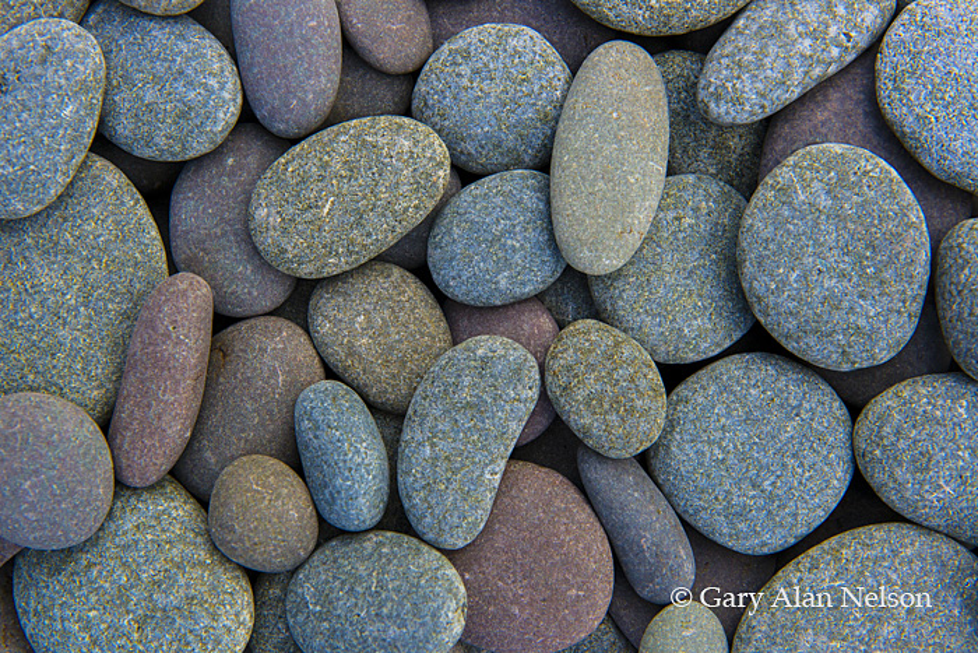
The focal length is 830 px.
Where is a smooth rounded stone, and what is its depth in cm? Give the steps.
Position in the image: (609, 158)
Opposite edges: (593, 273), (626, 44)
Size in the image = √((626 - 593)² + (273 - 44)²) = 231 px
True size ≈ 8.1 cm
Distance = focal length × true size / size in the image = 830 × 8.1 / 231 = 29.1 cm
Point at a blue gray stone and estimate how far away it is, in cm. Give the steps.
Position in the image: (464, 436)
Opposite edges: (425, 540), (498, 336)
Size in the image = √((498 - 425)² + (540 - 336)²) = 217 px
True size ≈ 7.4 cm
Distance = focal length × true size / size in the image = 830 × 7.4 / 217 = 28.3 cm
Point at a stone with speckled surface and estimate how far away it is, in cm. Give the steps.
Position in the image: (753, 452)
Opposite edges: (661, 490), (847, 413)
Size in the image = √((847 - 661)² + (490 - 413)²) = 201 px
True size ≈ 7.3 cm
Distance = focal length × true size / size in the image = 830 × 7.3 / 201 = 30.1 cm
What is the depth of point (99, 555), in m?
0.276
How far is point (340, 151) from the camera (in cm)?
28.6
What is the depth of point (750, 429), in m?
0.298
